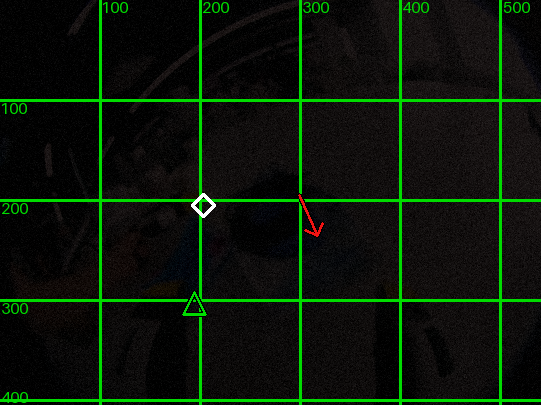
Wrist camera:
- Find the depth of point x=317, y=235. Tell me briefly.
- Point x=317, y=235 is at a depth of 6.8in.
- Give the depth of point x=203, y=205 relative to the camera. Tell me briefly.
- The camera is separated from point x=203, y=205 by 13.4in.
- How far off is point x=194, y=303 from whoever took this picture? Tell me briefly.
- Judging by eye, point x=194, y=303 is 6.7in from the camera.
